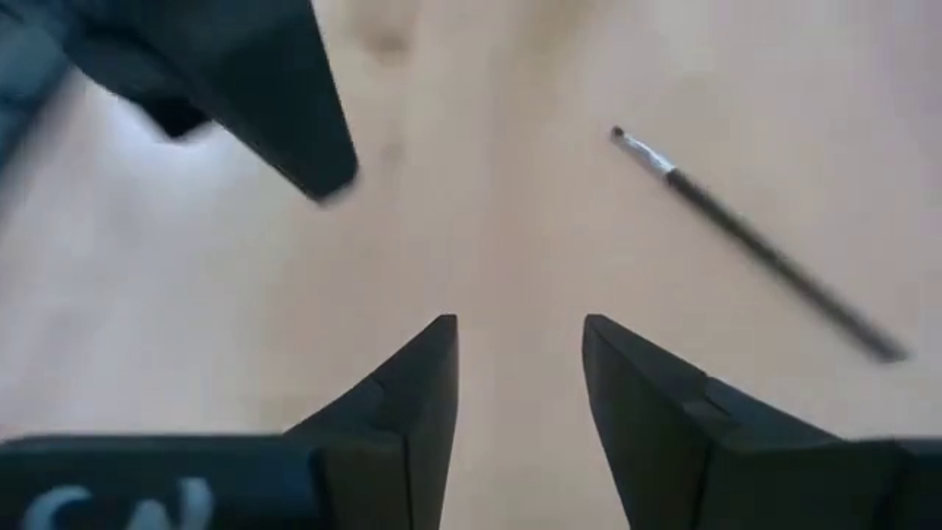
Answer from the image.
the thin black-handled makeup brush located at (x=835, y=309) separation from fingertips: 138 mm
